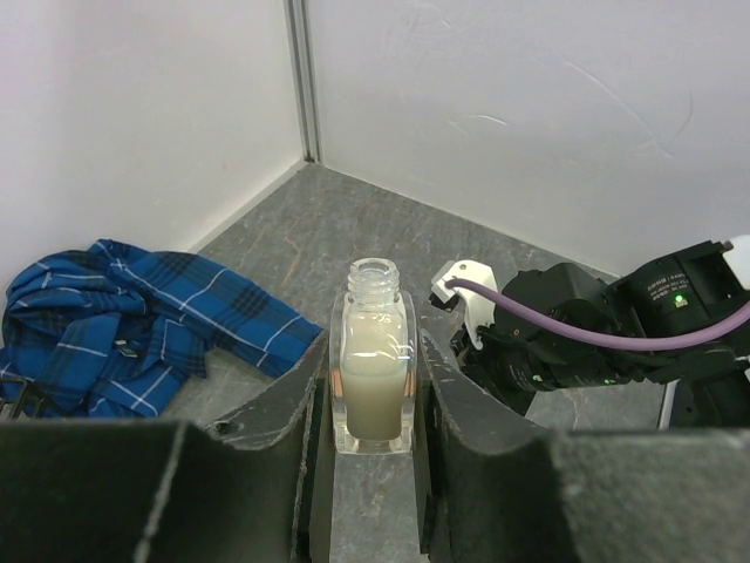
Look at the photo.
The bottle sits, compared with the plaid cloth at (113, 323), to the right in the photo.
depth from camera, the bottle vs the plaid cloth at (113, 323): closer
